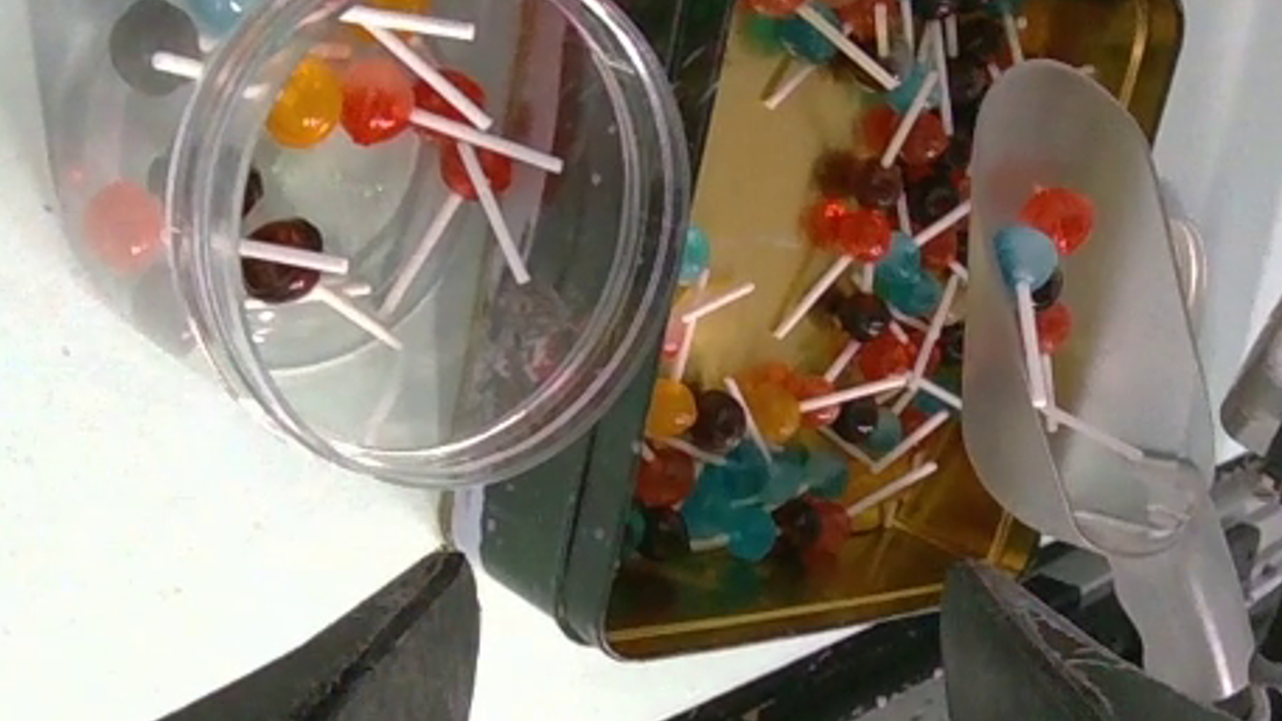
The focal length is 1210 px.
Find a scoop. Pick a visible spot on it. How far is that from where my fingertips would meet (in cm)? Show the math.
Where the fingertips would meet: at (701, 581), depth ≈ 14.9 cm
Scoop: at (1084, 324), depth ≈ 26.5 cm
Forward = object depth - fingertip depth = 26.5 - 14.9 = 11.6 cm
Right of the fingertips ≈ 8.2 cm
Down from the fingertips ≈ -4.3 cm
Total distance = √(forward² + right² + down²) = √(11.6² + 8.2² + (-4.3)²) = 14.8 cm
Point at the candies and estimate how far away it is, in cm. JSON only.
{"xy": [842, 211], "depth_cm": 32.3}
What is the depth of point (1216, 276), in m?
0.516
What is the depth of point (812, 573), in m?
0.325
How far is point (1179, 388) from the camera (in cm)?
27.1
